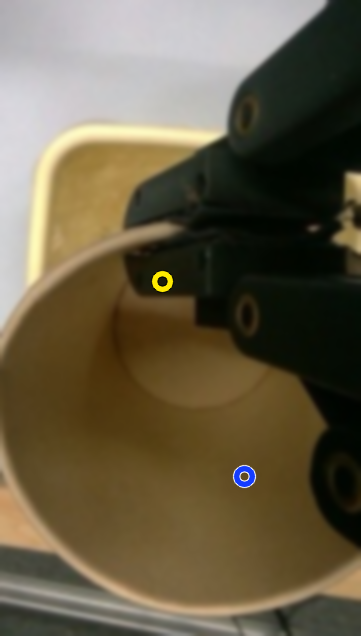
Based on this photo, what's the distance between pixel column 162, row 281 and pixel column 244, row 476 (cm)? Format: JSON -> {"result_cm": 9.5}
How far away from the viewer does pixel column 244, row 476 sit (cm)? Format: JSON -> {"result_cm": 16.4}
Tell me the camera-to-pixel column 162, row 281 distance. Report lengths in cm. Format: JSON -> {"result_cm": 9.2}
